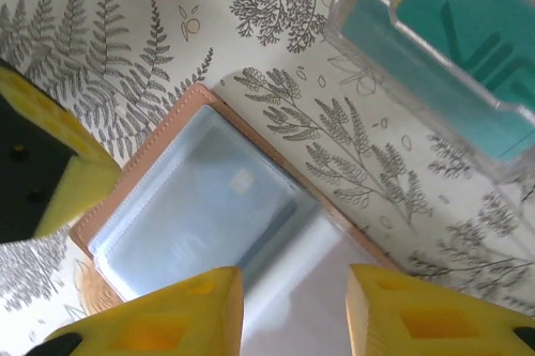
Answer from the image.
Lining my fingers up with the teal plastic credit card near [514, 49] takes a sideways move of 8 cm to the right.
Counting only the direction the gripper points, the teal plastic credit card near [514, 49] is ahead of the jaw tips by 7 cm.
